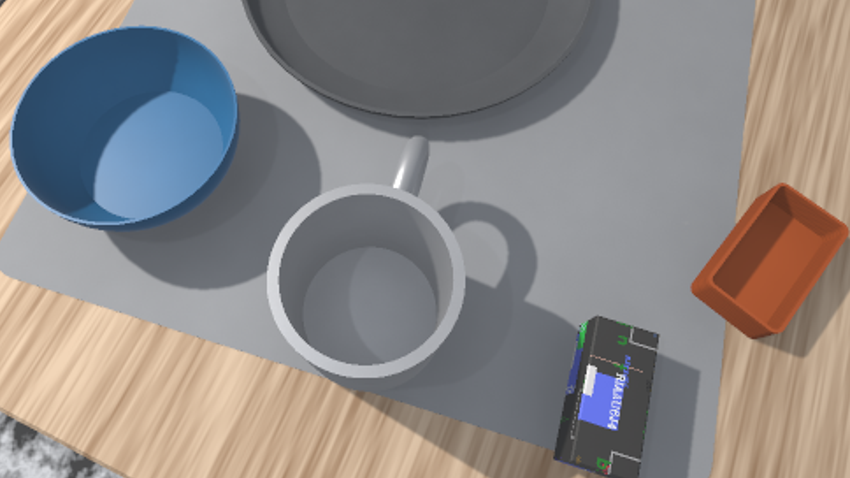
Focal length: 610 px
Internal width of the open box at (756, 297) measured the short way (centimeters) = 3.5 cm
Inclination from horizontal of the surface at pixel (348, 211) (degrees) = 90 degrees
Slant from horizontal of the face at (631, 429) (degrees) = 0 degrees
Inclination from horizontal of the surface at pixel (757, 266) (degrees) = 0 degrees
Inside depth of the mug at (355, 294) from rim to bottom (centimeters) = 7.0 cm
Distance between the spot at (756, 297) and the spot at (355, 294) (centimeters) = 19.7 cm
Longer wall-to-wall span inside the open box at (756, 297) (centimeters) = 6.7 cm
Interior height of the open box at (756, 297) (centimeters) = 1.7 cm
